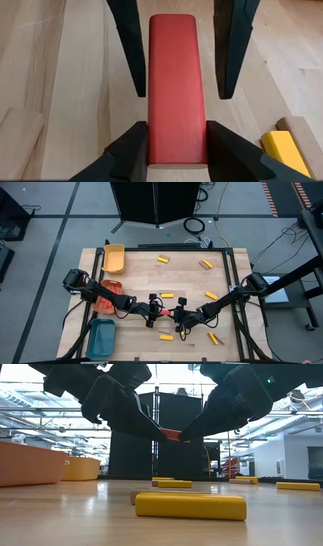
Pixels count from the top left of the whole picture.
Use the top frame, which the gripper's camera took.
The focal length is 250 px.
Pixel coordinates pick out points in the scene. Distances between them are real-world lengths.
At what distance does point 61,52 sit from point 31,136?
0.095 m

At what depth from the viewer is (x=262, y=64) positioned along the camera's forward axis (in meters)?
0.296

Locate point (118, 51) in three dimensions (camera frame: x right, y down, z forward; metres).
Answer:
(-0.045, -0.041, 0.249)

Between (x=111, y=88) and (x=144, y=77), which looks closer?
(x=144, y=77)

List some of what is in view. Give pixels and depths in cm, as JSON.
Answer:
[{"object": "block", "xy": [174, 79], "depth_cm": 11.0}]

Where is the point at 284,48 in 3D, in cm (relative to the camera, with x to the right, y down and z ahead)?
(16.3, -5.7, 32.9)

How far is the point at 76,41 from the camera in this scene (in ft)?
0.795

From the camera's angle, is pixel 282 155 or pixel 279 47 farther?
pixel 279 47

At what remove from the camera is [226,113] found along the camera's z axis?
9.30 inches

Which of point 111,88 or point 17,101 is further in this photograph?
point 111,88

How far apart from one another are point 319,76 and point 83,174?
0.331m

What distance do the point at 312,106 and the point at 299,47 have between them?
4.10 inches

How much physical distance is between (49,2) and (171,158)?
0.250 metres

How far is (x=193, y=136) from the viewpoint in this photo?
0.325 ft

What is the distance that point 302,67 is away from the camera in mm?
313

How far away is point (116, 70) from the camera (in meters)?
0.234

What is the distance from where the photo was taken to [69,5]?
10.76 inches

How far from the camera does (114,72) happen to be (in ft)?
0.759
